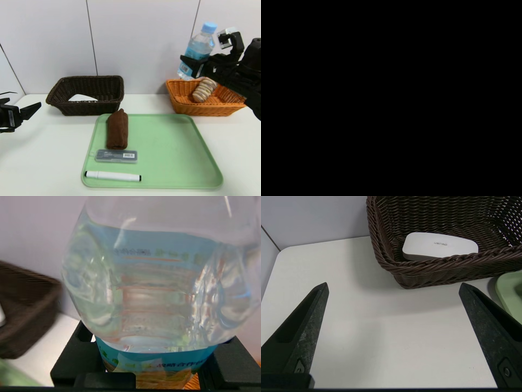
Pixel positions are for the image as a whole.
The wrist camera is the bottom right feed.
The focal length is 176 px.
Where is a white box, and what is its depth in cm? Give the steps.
Position in the image: (439, 246)
Edges: (403, 246), (477, 246)
Apparent size = 477 - 403 = 74 px
Actual size ≈ 13.1 cm
Distance = focal length · actual size / apparent size = 176 · 13.1 / 74 = 31.2 cm
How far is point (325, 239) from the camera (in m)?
0.42
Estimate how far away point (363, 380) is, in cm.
24.3
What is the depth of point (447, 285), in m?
0.31
